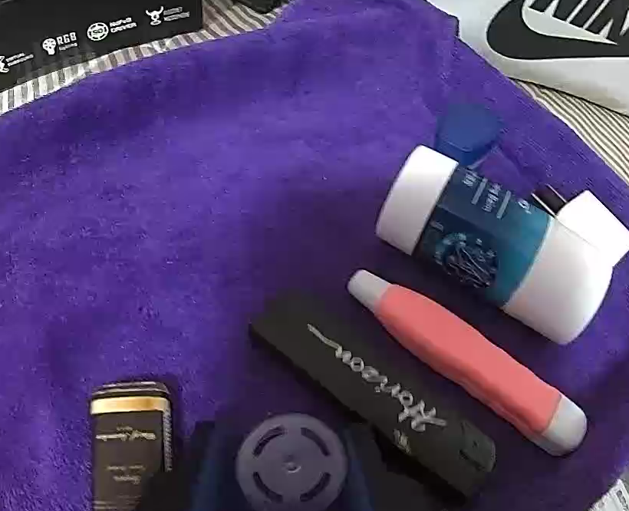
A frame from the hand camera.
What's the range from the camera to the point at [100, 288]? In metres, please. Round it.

I'd say 0.14 m.

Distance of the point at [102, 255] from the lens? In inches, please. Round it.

Its depth is about 6 in.

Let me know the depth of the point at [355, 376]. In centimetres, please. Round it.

About 12 cm from the camera.

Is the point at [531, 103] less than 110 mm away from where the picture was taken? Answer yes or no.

No.

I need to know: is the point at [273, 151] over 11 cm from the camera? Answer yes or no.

Yes.

